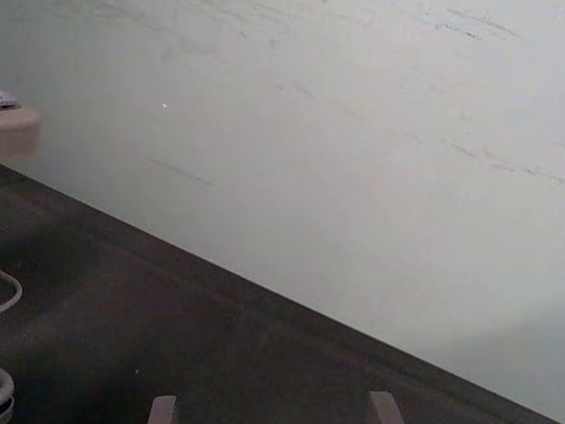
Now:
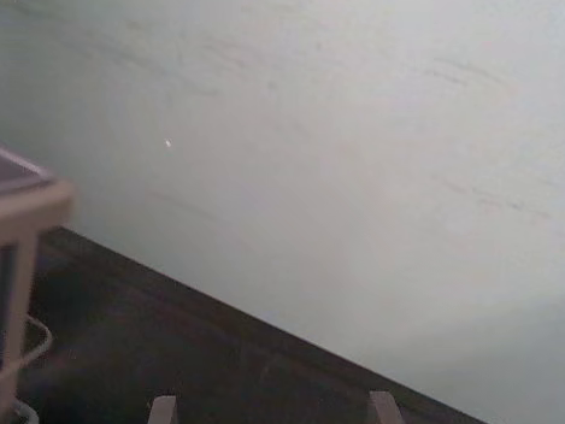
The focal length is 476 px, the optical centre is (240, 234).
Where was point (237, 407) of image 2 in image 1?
[233, 375]
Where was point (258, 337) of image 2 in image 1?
[256, 303]
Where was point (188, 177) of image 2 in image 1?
[185, 141]
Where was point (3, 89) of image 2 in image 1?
out of view
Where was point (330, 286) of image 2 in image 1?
[332, 255]
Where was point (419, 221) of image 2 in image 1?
[426, 187]
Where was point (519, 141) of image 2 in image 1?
[535, 103]
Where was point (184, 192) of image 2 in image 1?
[181, 157]
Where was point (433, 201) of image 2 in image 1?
[441, 167]
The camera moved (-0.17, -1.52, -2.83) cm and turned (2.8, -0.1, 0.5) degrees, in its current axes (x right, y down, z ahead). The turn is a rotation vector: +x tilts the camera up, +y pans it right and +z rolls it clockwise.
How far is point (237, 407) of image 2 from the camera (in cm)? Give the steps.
Same point in image 1: (233, 375)
Lens distortion: small
Without the rotation = (233, 375) rotated by (-2.8, 0.1, -0.5) degrees = (235, 401)
Shift in y = 401 - 407 = -6 px, too small to triangulate
Depth by eye ≈ 34.9 cm
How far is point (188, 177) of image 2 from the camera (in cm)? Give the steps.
Same point in image 1: (185, 141)
Lens distortion: small
Without the rotation = (185, 141) rotated by (-2.8, 0.1, -0.5) degrees = (186, 165)
Shift in y = 165 - 177 = -12 px
Pixels from centre = 165 - 234 = -69 px
Depth = (focal length * move down - pixels from centre * move ahead) / shift = (476 * (-1.52) - (-69) * (-2.83)) / (-12) = (-723.52 - 195.27) / (-12) = -918.79 / (-12) = 76.6 cm
